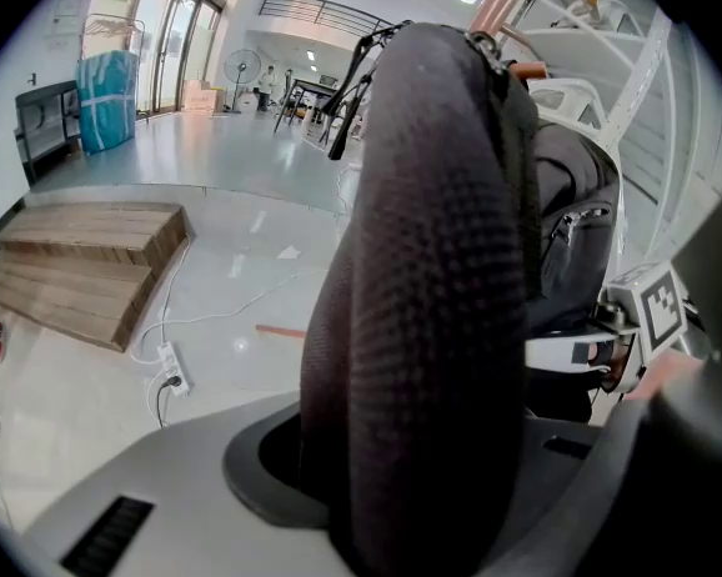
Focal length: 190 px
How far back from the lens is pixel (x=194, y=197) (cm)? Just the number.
66.1
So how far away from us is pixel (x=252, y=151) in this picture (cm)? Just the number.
114.7
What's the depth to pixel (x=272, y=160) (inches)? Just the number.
44.5
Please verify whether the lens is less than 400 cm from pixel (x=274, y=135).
yes
